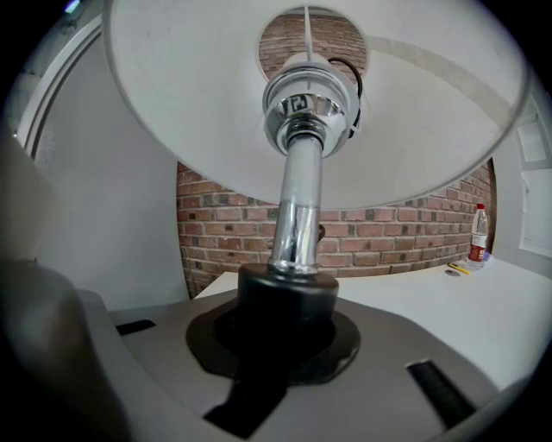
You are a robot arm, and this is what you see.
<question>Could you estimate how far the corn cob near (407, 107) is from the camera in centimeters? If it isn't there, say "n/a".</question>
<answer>n/a</answer>
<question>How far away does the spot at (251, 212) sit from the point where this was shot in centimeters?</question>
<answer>48</answer>
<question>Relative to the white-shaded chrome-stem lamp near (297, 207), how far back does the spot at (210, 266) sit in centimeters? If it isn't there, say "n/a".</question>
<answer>47</answer>
